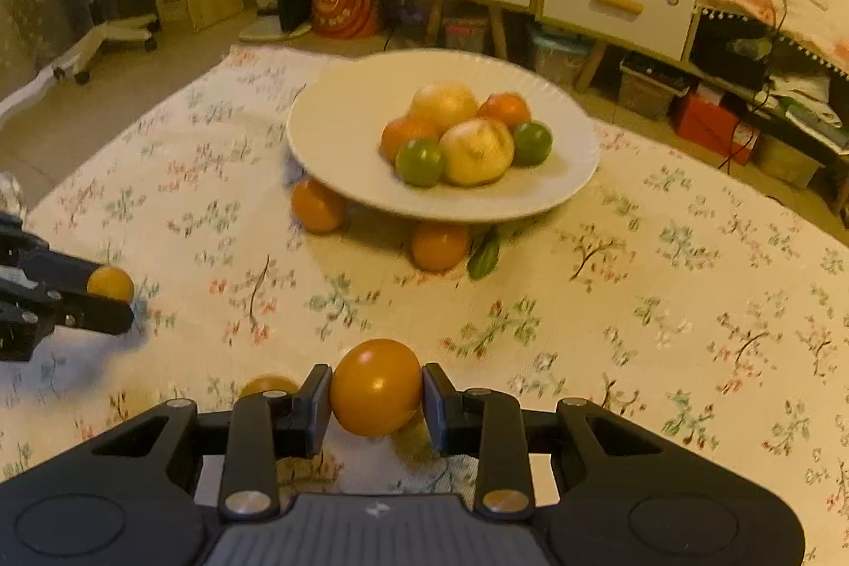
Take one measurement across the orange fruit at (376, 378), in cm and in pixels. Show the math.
True size: about 3.3 cm
Endpoints: (372, 437), (380, 338)
Size in pixels = sqrt((380 - 372)^2 + (437 - 338)^2) = 99 px
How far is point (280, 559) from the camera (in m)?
0.042
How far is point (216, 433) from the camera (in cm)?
9.1
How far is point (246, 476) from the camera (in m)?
0.061
